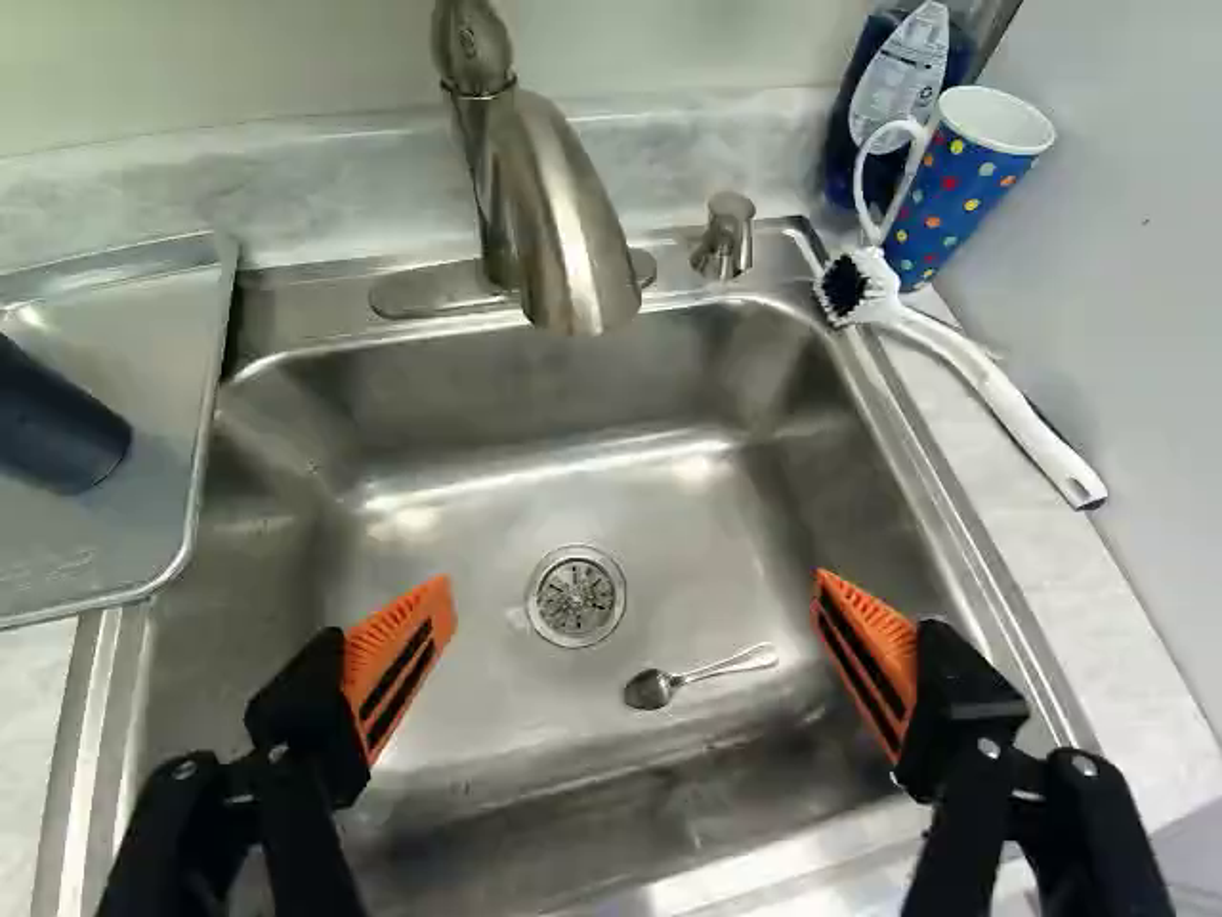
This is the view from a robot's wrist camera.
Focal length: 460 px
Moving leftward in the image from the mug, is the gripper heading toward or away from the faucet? Toward.
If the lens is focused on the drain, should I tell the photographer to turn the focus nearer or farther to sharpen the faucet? Nearer.
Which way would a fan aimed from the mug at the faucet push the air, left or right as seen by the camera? Left.
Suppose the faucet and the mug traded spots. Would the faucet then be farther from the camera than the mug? Yes.
